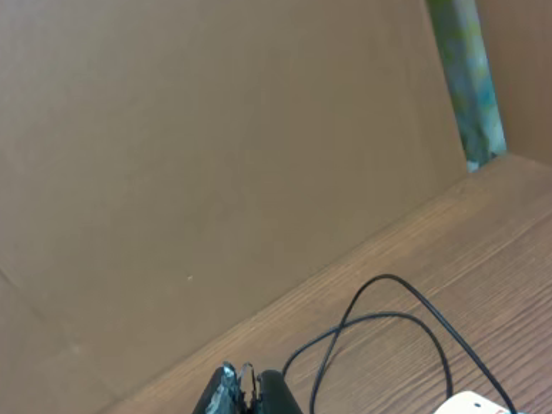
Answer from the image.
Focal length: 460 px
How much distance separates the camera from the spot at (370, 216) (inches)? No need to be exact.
29 inches

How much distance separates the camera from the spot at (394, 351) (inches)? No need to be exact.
22 inches

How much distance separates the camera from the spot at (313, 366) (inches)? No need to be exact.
23 inches

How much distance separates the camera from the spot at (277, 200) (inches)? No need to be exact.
27 inches

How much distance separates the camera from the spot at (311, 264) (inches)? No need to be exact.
29 inches

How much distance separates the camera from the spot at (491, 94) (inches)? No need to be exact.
29 inches

